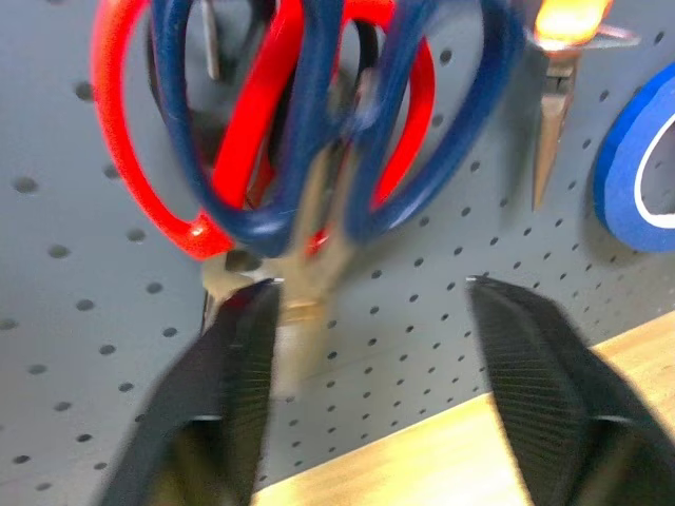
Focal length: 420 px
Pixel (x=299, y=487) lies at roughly 10.6 in from the camera.
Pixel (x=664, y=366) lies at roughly 13.2 in from the camera.
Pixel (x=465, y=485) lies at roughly 10.6 in from the camera.
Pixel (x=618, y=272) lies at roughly 11.5 in from the camera.
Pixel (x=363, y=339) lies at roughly 8.9 in from the camera.
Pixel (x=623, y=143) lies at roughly 8.1 in from the camera.
